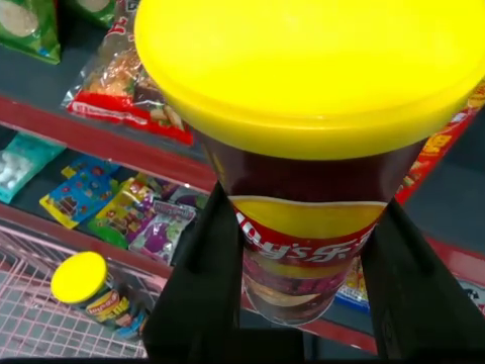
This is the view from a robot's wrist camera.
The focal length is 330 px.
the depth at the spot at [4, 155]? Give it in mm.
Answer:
893 mm
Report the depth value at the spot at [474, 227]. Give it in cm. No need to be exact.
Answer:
39 cm
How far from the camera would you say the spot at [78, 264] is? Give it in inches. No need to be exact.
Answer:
18 in
